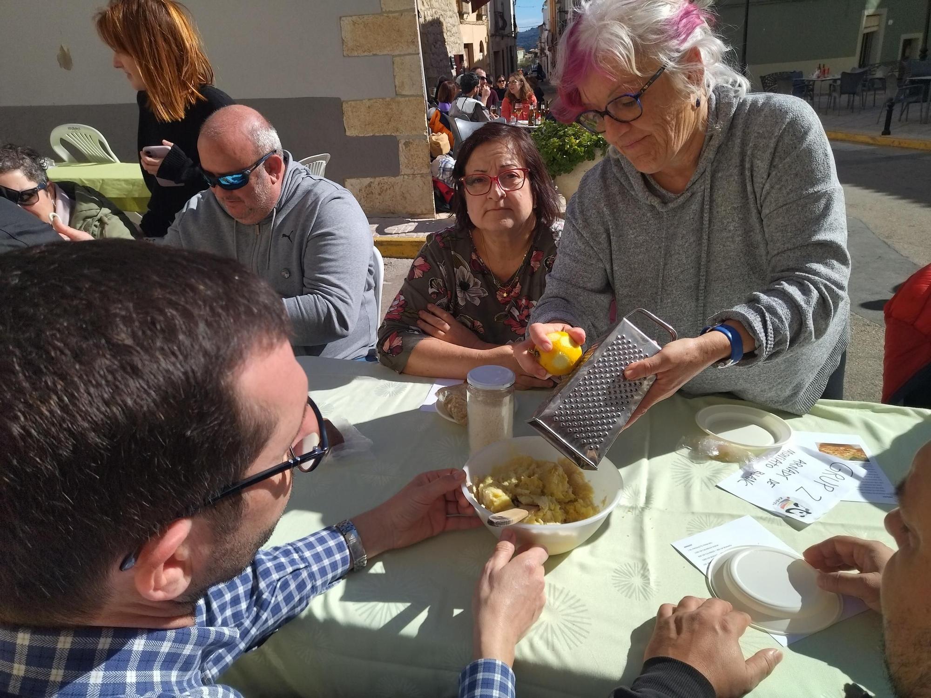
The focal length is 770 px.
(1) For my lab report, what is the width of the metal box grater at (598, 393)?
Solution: About 10.3cm.
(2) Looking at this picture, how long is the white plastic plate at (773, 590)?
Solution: About 17.7cm.
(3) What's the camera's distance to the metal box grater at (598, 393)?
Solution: About 109.5cm.
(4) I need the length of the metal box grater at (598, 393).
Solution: About 23.5cm.
